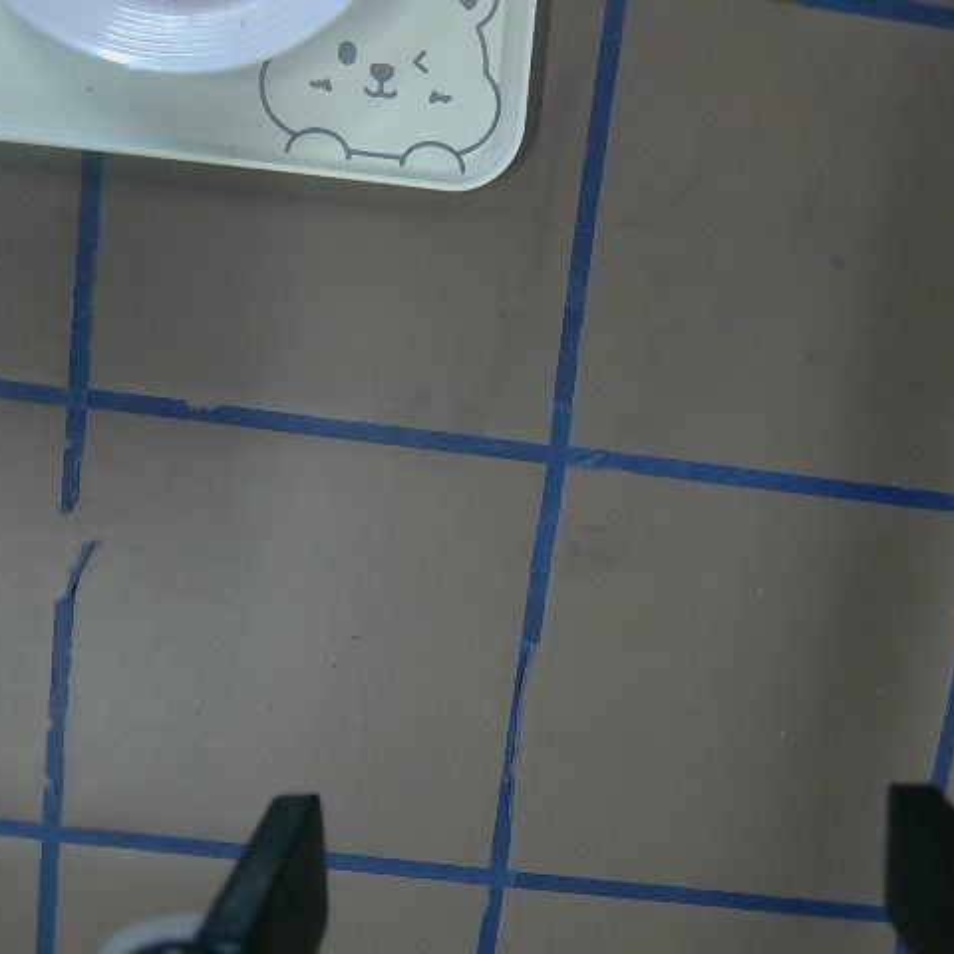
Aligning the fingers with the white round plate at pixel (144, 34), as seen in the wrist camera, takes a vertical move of 10 inches up.
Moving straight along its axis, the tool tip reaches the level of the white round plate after 12 inches.
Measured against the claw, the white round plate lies left.
